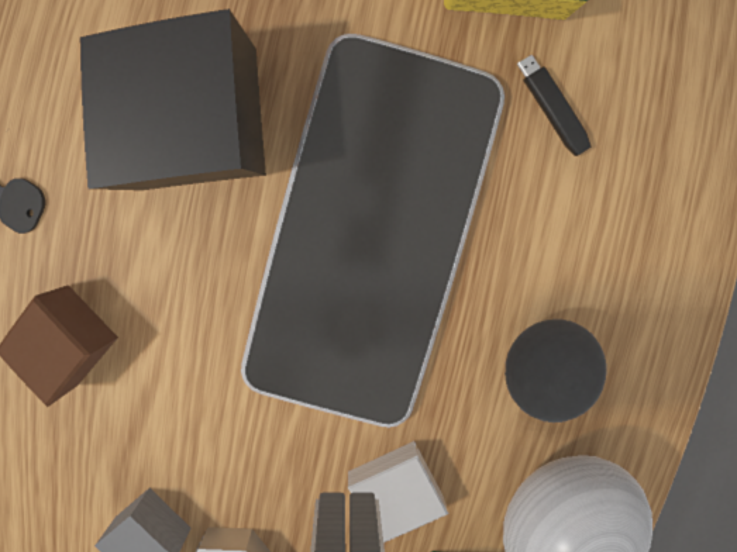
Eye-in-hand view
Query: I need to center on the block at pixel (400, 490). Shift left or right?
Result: Right.
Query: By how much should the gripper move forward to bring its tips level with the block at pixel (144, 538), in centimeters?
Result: 8.3 cm.
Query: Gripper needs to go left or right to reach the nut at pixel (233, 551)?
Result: Left.
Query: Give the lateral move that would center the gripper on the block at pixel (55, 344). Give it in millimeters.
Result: 118 mm to the left.
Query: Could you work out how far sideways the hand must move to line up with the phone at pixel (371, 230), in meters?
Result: 0.010 m to the right.
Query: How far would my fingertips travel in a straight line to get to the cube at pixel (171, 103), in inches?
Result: 5.6 in.
